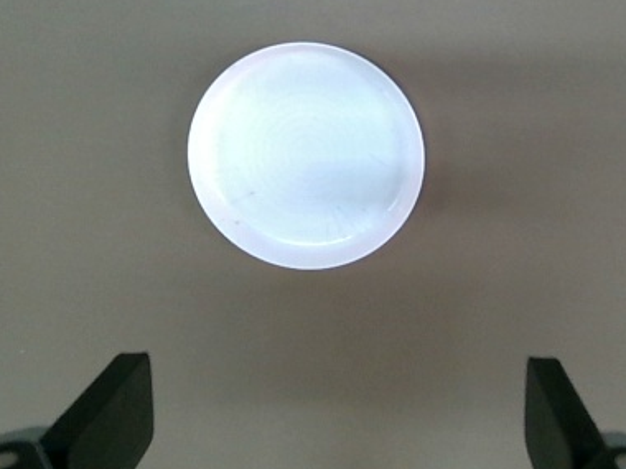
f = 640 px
Which way must you shift to be aligned with the white plate at x=307, y=155: left or right? Answer in JSON.
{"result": "left"}
How far must the jaws travel forward to reach the level of the white plate at x=307, y=155, in cm? No need to be exact. Answer in JSON.
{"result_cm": 36}
